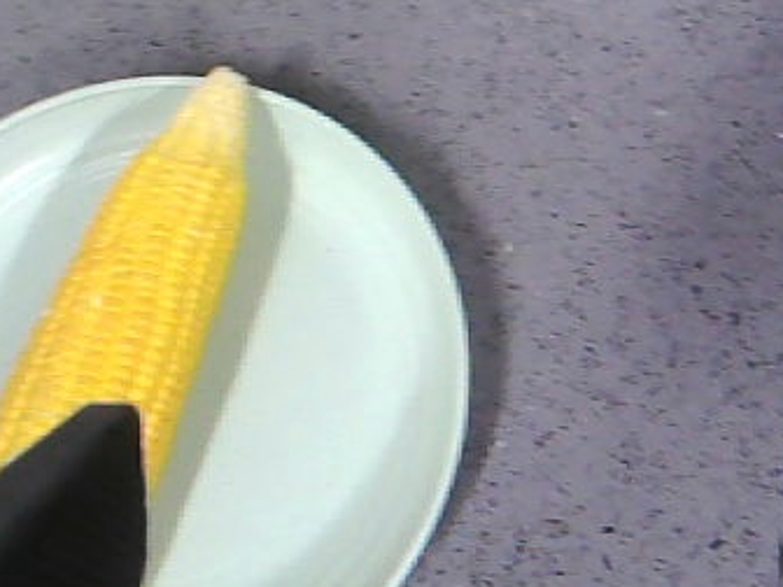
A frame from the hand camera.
Input: If we only count the gripper's forward direction, how far is the green plate located at 360,378 from the fingertips?
a) 394 mm b) 211 mm c) 737 mm d) 1377 mm
Output: b) 211 mm
Input: how much do we shift the wrist sideways to center the fingers on the green plate located at 360,378
a) left: 34 mm b) right: 34 mm
Output: a) left: 34 mm
